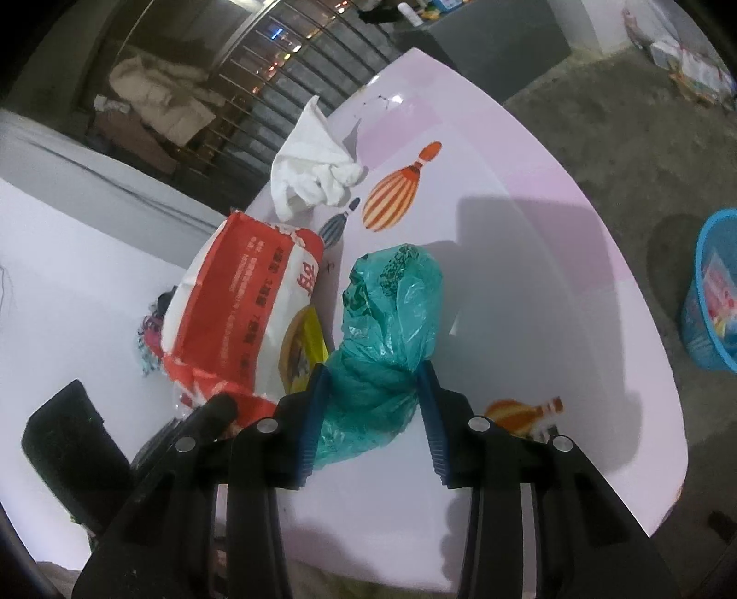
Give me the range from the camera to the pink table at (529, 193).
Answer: 5.8 in, roughly.
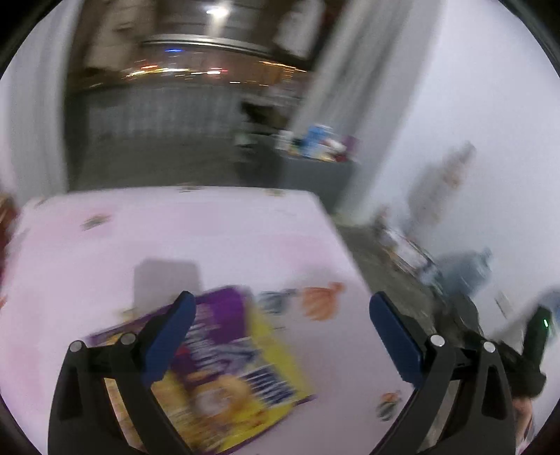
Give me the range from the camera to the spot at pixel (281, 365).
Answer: 8.1 in, roughly.
